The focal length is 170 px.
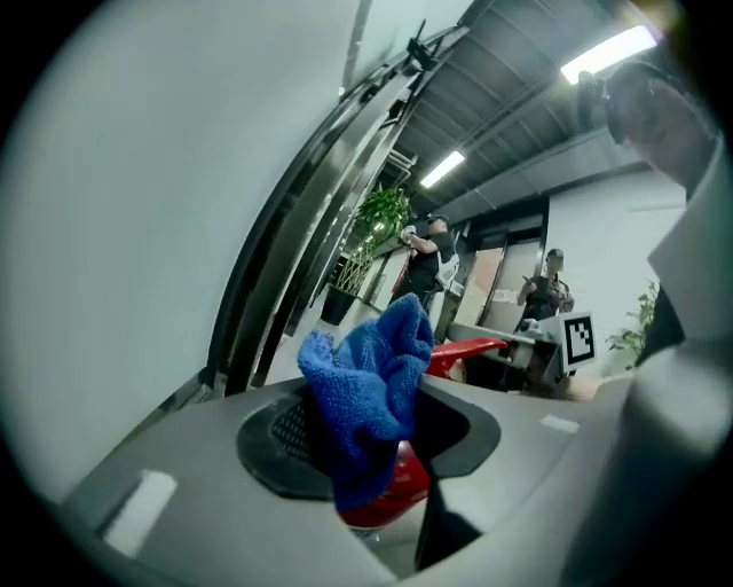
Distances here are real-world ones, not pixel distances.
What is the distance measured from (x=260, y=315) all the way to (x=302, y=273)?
26.6 centimetres

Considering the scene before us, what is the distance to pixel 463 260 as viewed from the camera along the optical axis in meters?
3.622

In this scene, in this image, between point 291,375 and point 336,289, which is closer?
point 291,375

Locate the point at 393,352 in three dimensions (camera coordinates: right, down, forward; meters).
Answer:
(0.017, 0.036, 0.099)

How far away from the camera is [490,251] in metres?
3.166

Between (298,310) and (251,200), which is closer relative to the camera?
(251,200)

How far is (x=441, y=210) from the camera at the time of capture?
3655 mm

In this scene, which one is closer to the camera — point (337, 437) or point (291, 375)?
point (337, 437)

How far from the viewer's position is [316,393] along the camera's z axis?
3.12 inches

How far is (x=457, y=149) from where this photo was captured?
2.163m

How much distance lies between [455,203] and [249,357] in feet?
13.728

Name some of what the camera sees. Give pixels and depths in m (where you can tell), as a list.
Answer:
- cloth (369, 390): 0.079 m
- extinguisher (401, 487)

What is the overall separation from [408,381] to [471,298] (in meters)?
3.924

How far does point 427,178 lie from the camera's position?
9.710 feet

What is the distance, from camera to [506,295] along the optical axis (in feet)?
8.303

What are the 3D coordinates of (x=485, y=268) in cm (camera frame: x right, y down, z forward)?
(255.1, -51.0, 319.8)

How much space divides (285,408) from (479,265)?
425.3cm

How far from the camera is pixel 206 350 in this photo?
244mm
